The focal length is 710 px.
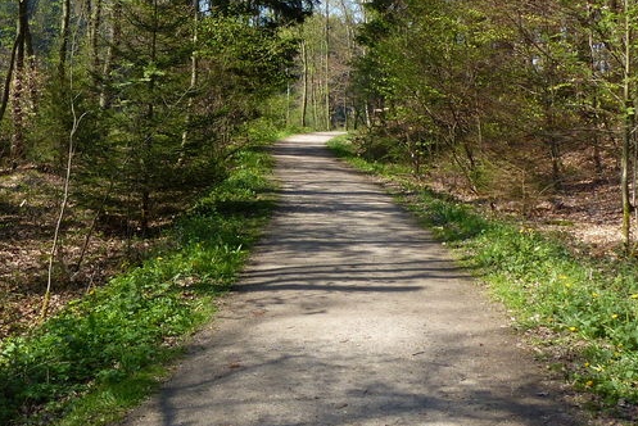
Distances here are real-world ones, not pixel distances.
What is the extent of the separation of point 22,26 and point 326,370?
13.4 metres

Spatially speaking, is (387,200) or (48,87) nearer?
(48,87)

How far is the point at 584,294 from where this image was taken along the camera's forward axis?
7827 mm

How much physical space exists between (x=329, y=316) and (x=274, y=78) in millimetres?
15815

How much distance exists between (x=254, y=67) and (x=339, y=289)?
41.1ft

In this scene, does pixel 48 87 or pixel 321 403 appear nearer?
pixel 321 403

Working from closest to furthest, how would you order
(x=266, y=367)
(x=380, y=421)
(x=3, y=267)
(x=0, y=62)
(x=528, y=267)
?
(x=380, y=421) < (x=266, y=367) < (x=528, y=267) < (x=3, y=267) < (x=0, y=62)

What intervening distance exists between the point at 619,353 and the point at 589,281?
2129 mm

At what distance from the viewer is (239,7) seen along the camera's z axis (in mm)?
22288

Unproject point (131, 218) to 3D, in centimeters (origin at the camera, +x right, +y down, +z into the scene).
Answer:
(-347, 12, 1293)

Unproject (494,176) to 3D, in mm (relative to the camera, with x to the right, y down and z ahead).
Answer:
(3395, -769, 14792)

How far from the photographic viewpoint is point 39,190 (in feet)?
44.6

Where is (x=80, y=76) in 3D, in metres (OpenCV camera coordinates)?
(-3.91, -2.23, 11.14)

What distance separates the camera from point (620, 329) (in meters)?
6.93

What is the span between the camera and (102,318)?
7.42m

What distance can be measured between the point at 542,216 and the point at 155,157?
307 inches

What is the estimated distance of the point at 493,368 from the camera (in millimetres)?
6176

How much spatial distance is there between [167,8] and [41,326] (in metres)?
6.28

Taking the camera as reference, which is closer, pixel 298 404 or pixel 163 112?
pixel 298 404

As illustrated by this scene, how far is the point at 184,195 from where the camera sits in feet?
42.3

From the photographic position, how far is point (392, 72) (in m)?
17.5

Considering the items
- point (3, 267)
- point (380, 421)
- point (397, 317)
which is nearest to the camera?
point (380, 421)

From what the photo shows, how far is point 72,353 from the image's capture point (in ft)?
21.0
